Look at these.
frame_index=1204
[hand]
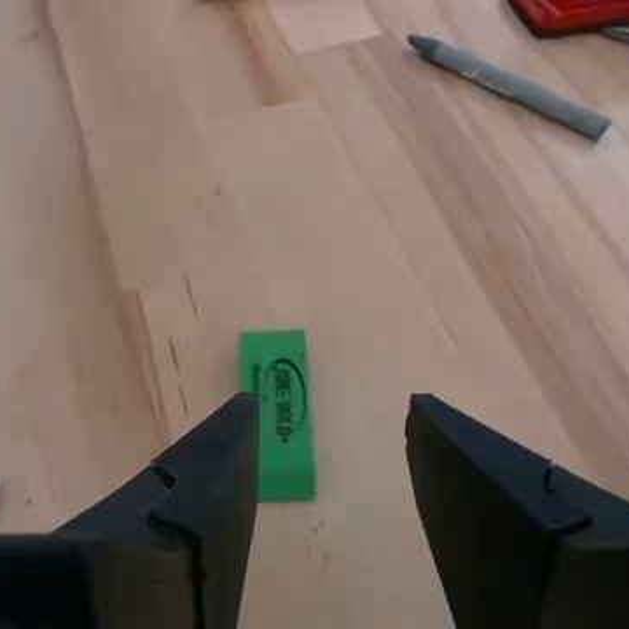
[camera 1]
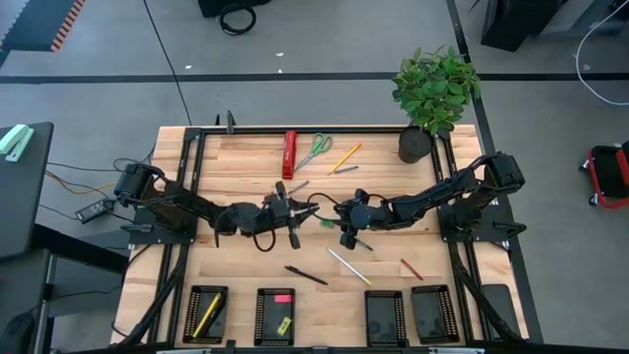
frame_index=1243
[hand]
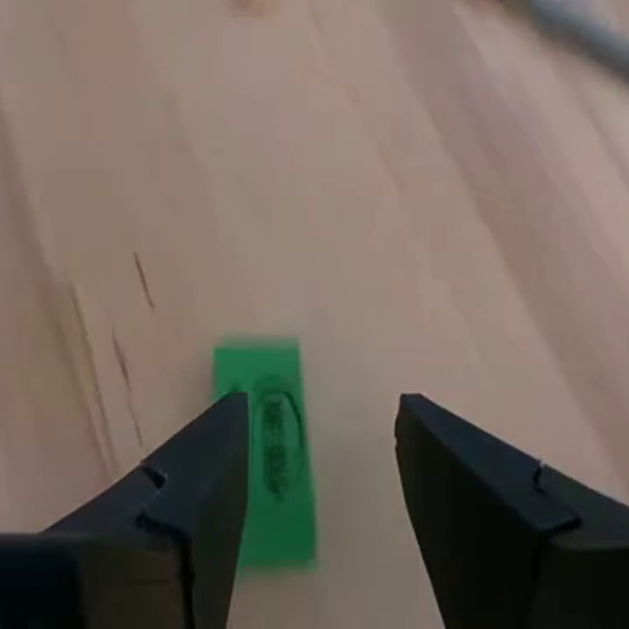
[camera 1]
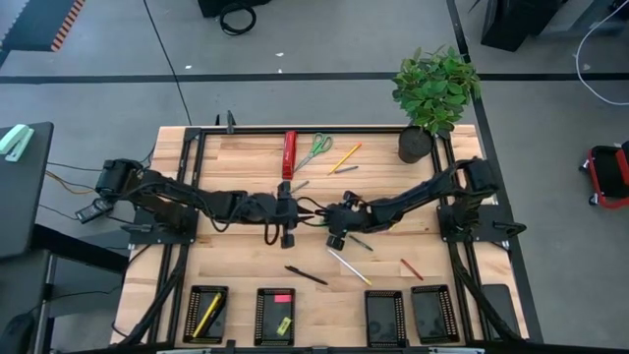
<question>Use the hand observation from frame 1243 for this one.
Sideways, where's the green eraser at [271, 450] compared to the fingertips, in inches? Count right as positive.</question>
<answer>-0.4</answer>
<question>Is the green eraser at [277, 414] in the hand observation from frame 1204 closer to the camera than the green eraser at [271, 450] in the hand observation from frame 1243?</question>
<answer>No.</answer>
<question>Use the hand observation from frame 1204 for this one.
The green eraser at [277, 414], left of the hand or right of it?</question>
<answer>left</answer>
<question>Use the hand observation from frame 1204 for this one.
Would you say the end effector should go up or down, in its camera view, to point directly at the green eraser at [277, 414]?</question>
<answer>down</answer>
